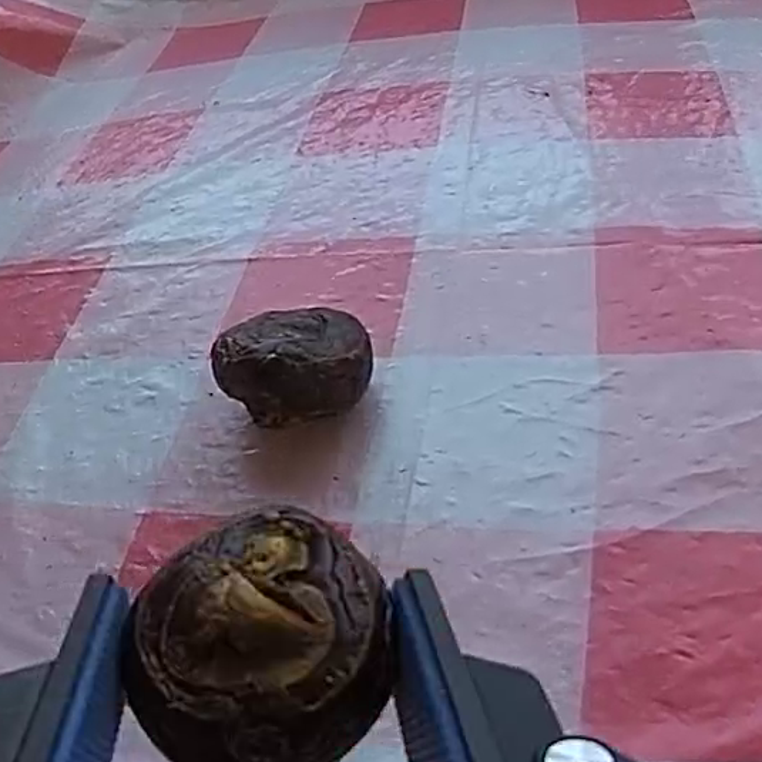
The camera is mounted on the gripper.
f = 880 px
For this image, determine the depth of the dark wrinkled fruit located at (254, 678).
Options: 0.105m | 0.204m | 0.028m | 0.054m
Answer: 0.105m
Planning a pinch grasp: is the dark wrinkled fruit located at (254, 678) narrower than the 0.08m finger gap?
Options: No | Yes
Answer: Yes
